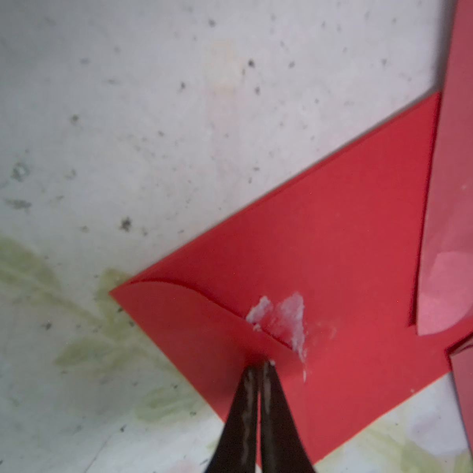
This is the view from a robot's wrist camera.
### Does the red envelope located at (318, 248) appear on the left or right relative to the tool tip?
I'd say right.

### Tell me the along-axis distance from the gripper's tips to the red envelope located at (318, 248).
Something like 0.3 in.

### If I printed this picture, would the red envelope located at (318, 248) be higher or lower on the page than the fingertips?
The red envelope located at (318, 248) is higher in the picture.

